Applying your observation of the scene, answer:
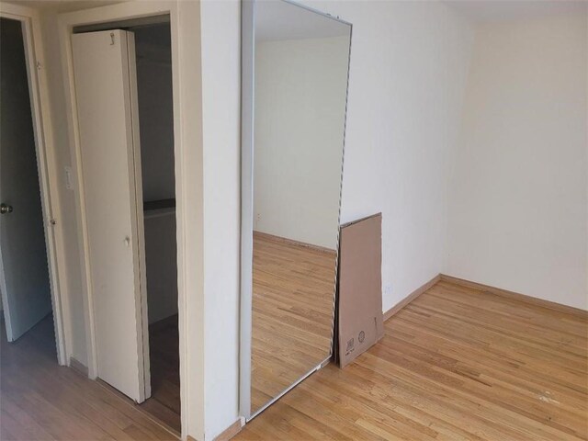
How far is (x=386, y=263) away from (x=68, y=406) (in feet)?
7.36

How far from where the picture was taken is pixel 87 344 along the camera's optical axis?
2602 millimetres

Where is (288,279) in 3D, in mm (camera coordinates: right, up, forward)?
(-30, -347, 2648)

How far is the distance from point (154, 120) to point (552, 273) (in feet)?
11.6

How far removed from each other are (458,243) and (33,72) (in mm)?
3739

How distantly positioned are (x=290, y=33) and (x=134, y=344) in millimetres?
1755

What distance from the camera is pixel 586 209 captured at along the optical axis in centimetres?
372

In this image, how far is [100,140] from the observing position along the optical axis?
7.31 ft

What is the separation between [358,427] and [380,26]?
2.31m

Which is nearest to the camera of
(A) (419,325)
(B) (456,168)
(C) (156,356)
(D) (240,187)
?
(D) (240,187)

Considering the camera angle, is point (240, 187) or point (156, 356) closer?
point (240, 187)

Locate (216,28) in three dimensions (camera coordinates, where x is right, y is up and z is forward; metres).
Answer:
(-0.30, 0.75, 1.76)

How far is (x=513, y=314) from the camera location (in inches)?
151

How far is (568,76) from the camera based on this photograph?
143 inches

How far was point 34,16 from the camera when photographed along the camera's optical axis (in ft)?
7.59

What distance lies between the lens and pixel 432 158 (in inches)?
150

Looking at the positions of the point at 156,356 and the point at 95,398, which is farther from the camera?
the point at 156,356

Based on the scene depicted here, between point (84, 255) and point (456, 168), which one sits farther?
point (456, 168)

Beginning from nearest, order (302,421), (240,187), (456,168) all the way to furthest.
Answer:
(240,187) → (302,421) → (456,168)

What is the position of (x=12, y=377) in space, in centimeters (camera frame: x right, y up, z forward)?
(-164, -91, 263)

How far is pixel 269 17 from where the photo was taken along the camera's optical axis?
6.46 ft

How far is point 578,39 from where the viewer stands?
11.6ft

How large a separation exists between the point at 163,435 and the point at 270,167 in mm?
1427
